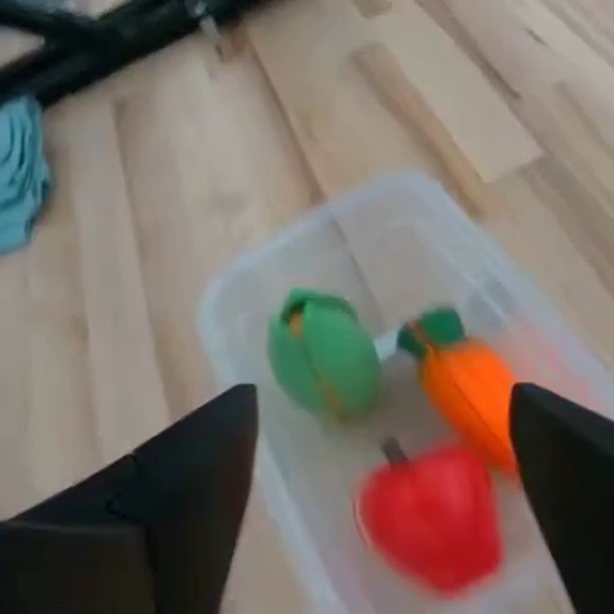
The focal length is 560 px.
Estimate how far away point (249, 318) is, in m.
0.25
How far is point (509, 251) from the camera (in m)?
0.32
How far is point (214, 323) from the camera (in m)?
0.24
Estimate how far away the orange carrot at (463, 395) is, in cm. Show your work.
Physical size ≈ 3.7 cm
Edges: (442, 415), (502, 362)
Apparent size = √((502 − 442)² + (415 − 362)²) = 80 px
Distance = focal length × physical size / apparent size = 560 × 3.7 / 80 = 25.9 cm
